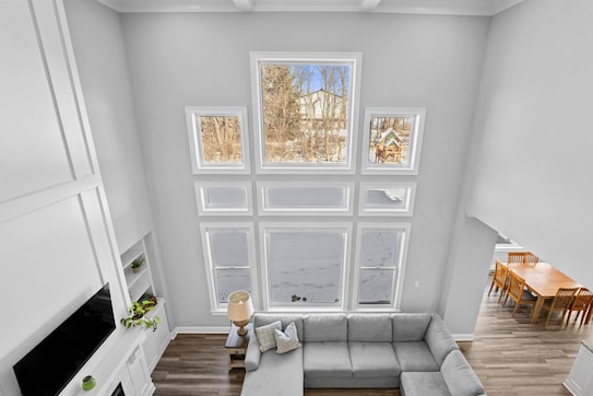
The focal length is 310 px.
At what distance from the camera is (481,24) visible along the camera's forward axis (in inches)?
164

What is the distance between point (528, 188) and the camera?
11.0ft

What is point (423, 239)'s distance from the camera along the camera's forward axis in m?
5.08

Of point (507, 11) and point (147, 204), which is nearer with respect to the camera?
point (507, 11)

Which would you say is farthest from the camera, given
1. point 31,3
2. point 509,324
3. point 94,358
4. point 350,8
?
point 509,324

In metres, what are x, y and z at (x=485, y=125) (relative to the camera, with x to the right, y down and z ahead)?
(2.66, -1.01, 4.23)

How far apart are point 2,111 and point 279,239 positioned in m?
8.95

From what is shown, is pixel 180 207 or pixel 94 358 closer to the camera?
pixel 94 358

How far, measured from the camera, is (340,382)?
448cm

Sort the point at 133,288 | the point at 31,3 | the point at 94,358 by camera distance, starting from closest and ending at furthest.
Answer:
1. the point at 31,3
2. the point at 94,358
3. the point at 133,288

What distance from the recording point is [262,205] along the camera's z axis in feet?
16.5

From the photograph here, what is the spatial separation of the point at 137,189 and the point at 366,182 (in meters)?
3.46

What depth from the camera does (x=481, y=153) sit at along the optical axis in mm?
4332

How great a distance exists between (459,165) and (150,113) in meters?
4.74

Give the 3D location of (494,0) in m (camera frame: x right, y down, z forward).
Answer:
(2.57, -2.54, 3.97)

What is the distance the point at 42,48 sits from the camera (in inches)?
110

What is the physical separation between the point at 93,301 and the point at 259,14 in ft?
13.1

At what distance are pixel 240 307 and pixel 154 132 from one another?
9.68 ft

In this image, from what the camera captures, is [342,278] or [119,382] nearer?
[119,382]

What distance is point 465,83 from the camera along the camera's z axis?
4.36m

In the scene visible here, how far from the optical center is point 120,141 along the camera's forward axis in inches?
166

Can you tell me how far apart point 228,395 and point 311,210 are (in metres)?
3.05

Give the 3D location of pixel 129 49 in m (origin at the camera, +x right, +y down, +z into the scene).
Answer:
(-2.28, -2.02, 4.39)
